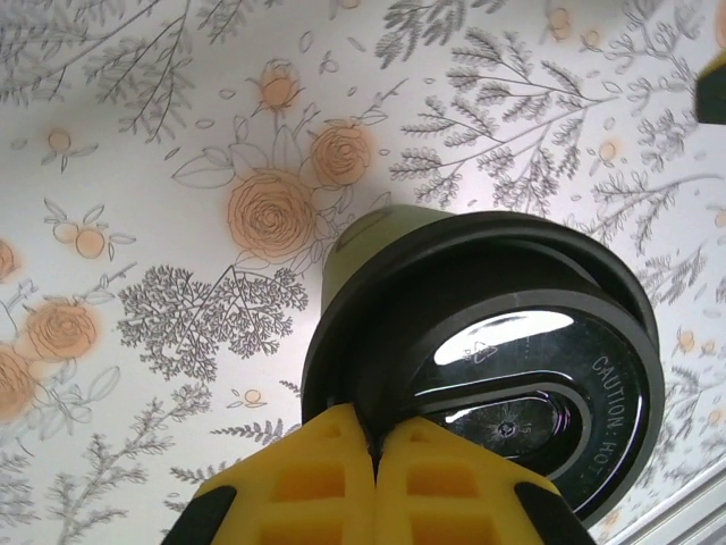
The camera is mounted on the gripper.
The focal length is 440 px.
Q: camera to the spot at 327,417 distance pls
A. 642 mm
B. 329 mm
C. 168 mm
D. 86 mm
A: D
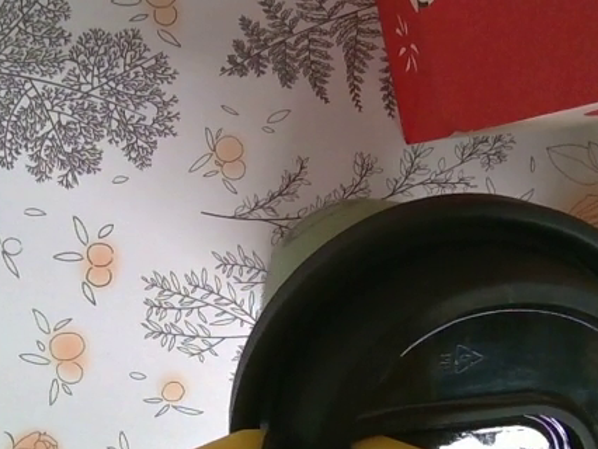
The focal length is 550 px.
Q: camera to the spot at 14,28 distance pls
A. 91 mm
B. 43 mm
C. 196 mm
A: C
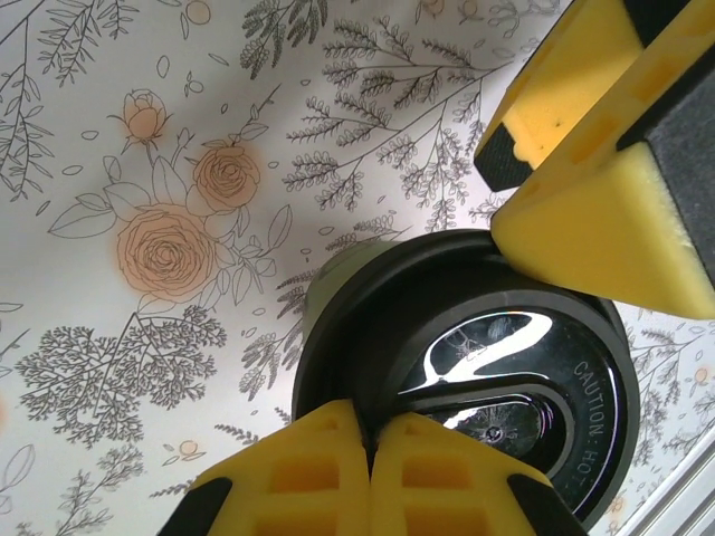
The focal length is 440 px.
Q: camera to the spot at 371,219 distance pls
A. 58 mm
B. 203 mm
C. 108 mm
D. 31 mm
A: B
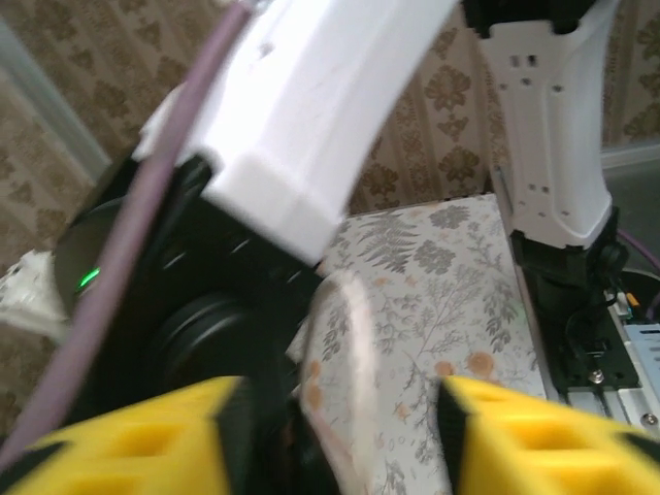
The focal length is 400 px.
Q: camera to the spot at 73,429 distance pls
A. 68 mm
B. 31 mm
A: A
